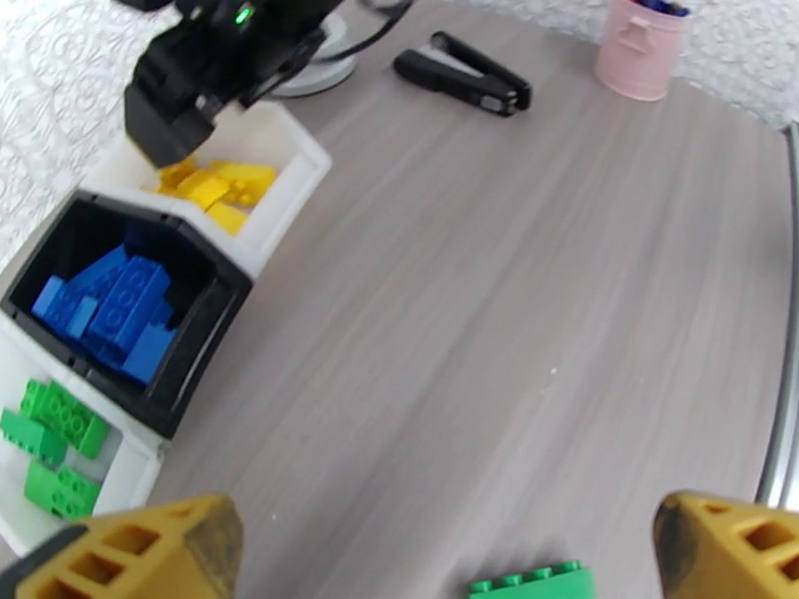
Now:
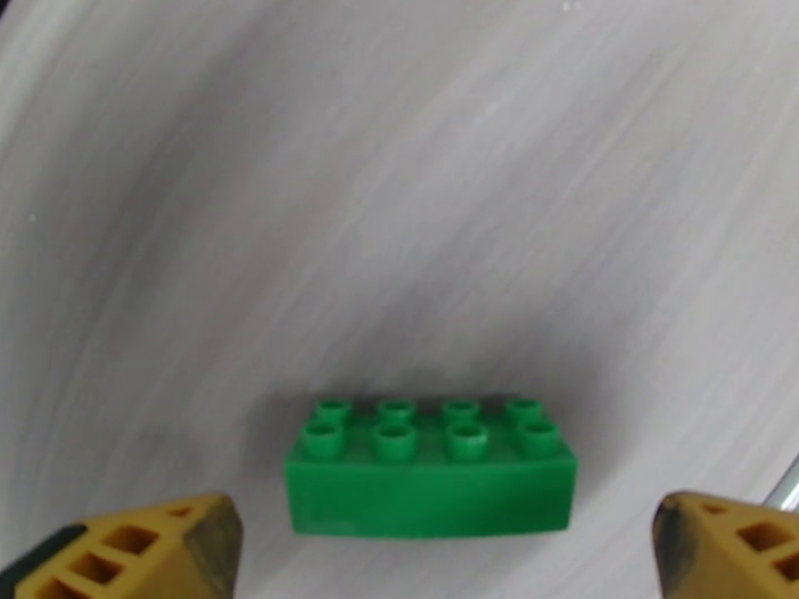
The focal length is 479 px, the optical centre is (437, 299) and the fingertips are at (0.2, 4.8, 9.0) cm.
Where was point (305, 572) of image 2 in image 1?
out of view
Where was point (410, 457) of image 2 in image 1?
[521, 582]
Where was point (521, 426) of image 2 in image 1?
[567, 566]
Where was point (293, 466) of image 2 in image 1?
[471, 597]
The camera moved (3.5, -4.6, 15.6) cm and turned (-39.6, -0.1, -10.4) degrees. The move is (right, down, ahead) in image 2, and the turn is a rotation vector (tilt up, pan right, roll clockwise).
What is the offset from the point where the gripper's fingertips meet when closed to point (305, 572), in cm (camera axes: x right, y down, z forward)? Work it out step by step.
Same point in image 1: out of view, so can't triangulate
Depth: about 13.0 cm
Right of the camera: about -4.3 cm
Down from the camera: about 8.8 cm
Offset = (right, down, depth) - fingertips = (-4.3, 8.8, 13.0) - (0.2, 4.8, 9.0) = (-4.5, 4.0, 4.0) cm
Between the fingers? no
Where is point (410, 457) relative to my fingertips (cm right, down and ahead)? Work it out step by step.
Same point in image 1: (521, 582)
Lens distortion: too large to triangulate
Depth: about 9.7 cm
Right of the camera = (x - centre x) * depth / focal length = (410 - 437) * 9.7 / 479 = -0.5 cm
Down from the camera = (y - centre y) * depth / focal length = (457 - 299) * 9.7 / 479 = 3.2 cm
Offset = (right, down, depth) - fingertips = (-0.5, 3.2, 9.7) - (0.2, 4.8, 9.0) = (-0.7, -1.6, 0.7) cm
Between the fingers? maybe
